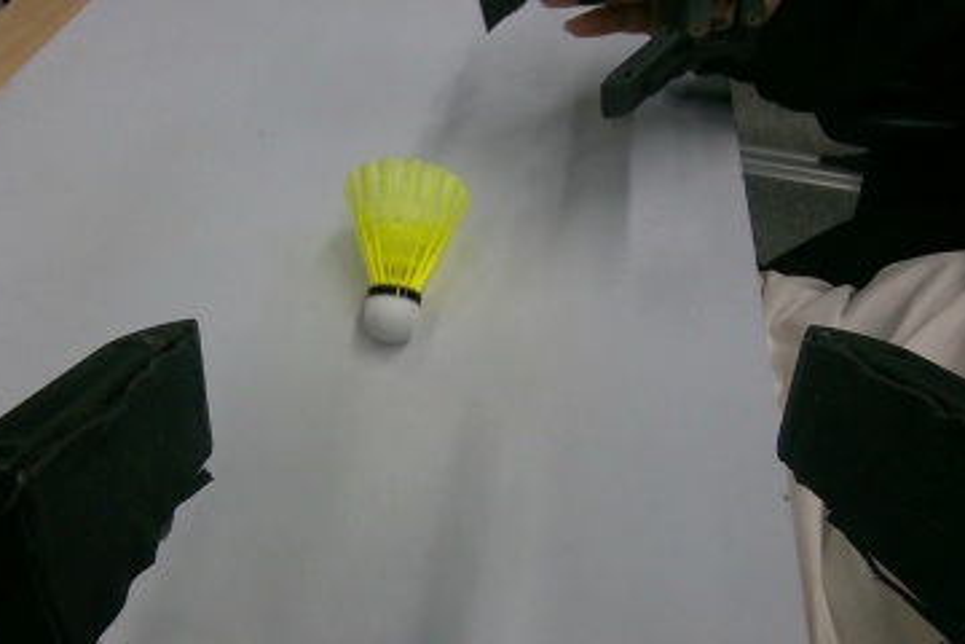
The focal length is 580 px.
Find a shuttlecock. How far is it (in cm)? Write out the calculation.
Location: (406, 194)
Opposite edges: (407, 159), (407, 336)
Apparent span = 336 − 159 = 177 px
Physical span ≈ 8.4 cm
Distance from the camera = focal length × physical span ÷ apparent span = 580 × 8.4 ÷ 177 = 27.5 cm
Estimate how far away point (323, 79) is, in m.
0.413
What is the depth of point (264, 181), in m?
0.354
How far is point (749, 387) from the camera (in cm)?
27.5
